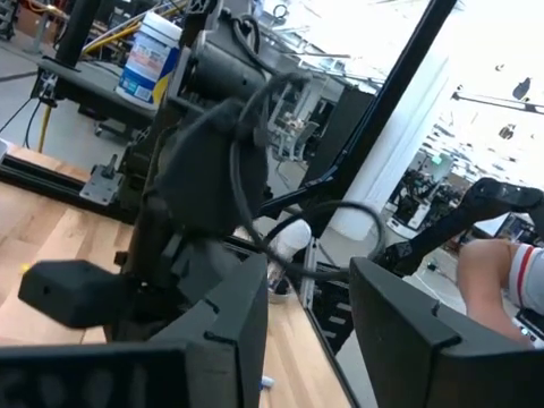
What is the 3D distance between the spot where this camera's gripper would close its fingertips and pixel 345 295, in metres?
0.785

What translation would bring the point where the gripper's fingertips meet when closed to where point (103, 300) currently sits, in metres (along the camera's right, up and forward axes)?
(-0.116, -0.040, 0.118)

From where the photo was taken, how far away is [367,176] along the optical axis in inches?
170.76

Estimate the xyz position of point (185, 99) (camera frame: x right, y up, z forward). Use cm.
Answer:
(-6.3, 7.6, 26.7)

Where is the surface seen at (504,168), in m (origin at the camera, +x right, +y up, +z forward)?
(3.026, 0.463, 4.675)

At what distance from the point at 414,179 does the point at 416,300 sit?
17.727 ft

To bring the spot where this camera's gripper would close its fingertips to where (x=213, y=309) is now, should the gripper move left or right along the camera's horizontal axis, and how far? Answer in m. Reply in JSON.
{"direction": "left", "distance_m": 0.024}

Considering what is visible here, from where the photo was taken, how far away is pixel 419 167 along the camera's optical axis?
5098 mm

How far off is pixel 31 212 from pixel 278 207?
0.427 m

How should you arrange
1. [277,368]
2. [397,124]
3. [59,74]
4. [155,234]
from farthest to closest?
[397,124] > [59,74] > [277,368] > [155,234]

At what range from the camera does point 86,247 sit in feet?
1.819

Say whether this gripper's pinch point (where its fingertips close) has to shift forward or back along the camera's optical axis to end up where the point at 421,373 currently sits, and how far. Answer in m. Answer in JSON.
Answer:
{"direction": "back", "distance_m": 0.045}

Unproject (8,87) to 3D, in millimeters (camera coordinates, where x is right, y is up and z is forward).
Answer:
(-2570, 1133, 3610)

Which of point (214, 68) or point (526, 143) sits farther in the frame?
point (526, 143)

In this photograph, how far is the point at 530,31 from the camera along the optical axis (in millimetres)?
3970

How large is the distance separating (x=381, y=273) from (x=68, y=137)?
3.636 m

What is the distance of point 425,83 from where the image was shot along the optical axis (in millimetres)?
4001

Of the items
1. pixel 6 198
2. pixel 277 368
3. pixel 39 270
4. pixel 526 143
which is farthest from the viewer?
pixel 526 143

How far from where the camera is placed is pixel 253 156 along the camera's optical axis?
0.222m

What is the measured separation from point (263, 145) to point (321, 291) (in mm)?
666

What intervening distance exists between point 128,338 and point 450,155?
17.650 ft

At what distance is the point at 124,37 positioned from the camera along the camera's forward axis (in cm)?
107.4

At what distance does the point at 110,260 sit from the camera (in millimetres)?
554

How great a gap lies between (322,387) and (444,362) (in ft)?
1.714

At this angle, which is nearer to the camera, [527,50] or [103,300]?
[103,300]

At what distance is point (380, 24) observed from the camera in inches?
187.39

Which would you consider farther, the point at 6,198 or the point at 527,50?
the point at 527,50
